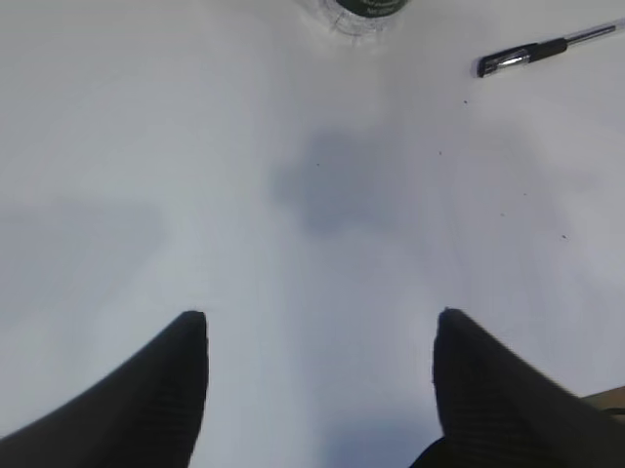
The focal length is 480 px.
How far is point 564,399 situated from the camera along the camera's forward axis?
7.9cm

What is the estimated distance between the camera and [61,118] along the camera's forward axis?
283 millimetres

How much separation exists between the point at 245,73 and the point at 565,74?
222mm

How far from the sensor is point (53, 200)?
27.7cm

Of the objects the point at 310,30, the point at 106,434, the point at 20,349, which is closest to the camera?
the point at 106,434

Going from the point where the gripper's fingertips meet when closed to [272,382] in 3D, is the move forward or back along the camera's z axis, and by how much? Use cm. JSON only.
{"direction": "forward", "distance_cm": 16.3}

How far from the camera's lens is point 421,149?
31.5 centimetres

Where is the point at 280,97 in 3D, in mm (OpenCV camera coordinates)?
(-21, -77, 305)

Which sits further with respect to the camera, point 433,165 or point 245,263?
point 433,165

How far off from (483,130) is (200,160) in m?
0.187

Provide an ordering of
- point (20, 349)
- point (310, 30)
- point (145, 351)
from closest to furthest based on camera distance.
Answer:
point (145, 351), point (20, 349), point (310, 30)

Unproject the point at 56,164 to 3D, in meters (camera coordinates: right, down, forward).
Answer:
(-0.148, -0.031, 0.280)

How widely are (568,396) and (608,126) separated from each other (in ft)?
1.049

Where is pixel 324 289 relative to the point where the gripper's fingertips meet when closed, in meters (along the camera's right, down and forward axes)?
(0.005, 0.012, 0.174)

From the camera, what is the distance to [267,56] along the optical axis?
1.008ft

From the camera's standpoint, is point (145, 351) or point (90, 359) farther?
point (90, 359)

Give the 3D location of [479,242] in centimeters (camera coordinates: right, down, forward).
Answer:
(10.8, 1.6, 31.4)

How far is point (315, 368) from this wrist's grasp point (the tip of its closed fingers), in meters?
0.178

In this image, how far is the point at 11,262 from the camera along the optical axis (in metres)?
0.270

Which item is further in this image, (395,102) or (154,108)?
(395,102)

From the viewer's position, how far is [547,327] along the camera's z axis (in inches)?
12.36

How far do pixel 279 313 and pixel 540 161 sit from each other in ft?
0.664

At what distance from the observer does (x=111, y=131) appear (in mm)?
287

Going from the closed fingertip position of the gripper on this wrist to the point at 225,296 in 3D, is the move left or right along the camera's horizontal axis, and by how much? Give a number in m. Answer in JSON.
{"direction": "left", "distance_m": 0.055}

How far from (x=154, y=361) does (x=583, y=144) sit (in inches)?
13.14

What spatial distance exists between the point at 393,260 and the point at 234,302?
101 millimetres

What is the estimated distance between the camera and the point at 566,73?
1.111 ft
